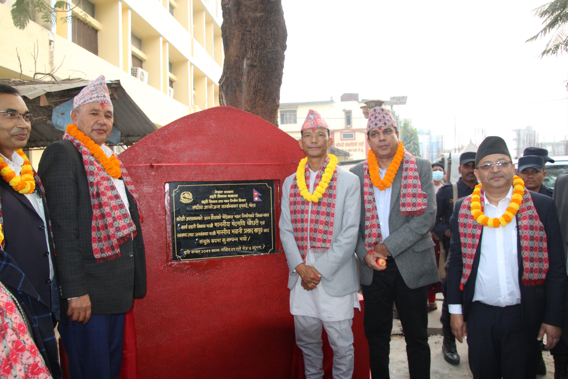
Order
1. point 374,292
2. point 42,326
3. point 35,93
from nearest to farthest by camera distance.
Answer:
point 42,326, point 374,292, point 35,93

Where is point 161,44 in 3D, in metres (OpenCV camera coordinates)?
(-4.29, -5.10, 12.37)

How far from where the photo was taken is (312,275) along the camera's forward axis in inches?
96.6

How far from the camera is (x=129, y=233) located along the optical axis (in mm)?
2178

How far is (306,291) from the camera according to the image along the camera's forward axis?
2.60 m

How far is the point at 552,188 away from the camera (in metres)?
4.69

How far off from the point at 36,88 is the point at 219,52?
51.7 feet

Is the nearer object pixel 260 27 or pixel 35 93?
pixel 260 27

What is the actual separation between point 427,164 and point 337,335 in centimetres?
141

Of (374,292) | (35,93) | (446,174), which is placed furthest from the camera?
(446,174)

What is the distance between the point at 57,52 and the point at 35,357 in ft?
25.8

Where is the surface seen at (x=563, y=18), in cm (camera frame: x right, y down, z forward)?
(308, -189, 388)

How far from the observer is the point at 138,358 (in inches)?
102

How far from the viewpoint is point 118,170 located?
2279 mm

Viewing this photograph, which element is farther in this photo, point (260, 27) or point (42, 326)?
point (260, 27)

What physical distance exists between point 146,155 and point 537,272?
2664 mm

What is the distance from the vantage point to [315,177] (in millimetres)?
2688

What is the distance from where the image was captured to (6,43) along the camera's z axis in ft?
19.7

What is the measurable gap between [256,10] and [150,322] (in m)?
3.22

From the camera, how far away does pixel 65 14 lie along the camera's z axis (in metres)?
7.48

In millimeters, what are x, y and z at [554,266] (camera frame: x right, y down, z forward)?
(1595, 454, 2076)

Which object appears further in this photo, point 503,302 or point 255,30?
point 255,30

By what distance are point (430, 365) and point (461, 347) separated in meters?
0.62
